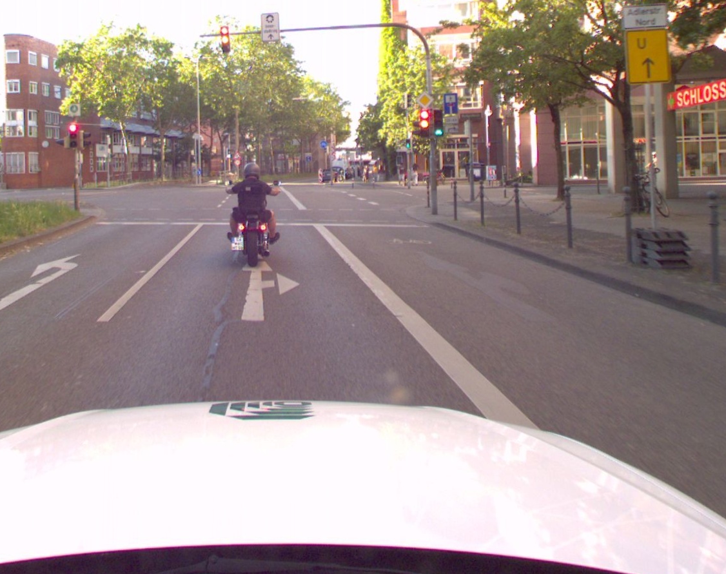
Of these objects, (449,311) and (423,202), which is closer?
(449,311)

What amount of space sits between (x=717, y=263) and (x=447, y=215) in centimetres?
941

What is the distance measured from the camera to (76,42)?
53.9m

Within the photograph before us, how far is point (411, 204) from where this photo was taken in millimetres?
22695

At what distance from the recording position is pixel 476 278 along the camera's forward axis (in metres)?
8.83

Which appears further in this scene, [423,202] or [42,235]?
[423,202]

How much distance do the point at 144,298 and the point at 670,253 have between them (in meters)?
6.76

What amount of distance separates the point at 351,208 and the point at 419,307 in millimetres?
14573

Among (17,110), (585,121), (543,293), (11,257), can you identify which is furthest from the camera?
(17,110)

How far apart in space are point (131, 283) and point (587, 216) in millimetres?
11683

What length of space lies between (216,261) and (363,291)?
336cm

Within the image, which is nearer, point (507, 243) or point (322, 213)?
point (507, 243)

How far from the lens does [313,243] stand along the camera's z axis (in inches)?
481

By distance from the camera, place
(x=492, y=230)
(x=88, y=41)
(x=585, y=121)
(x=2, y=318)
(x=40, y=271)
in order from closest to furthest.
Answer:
1. (x=2, y=318)
2. (x=40, y=271)
3. (x=492, y=230)
4. (x=585, y=121)
5. (x=88, y=41)

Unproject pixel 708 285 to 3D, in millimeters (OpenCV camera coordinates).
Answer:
(3704, -103, 7822)

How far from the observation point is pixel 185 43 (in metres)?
65.8

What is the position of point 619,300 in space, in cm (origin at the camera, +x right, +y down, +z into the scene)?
(273, 7, 766)

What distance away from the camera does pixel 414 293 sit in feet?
25.6

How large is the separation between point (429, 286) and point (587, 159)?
49.7 metres

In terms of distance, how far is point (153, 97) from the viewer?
206 feet

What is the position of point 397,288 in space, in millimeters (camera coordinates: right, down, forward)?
(363, -12, 8057)

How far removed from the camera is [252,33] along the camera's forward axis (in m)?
18.5

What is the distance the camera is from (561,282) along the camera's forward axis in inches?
338
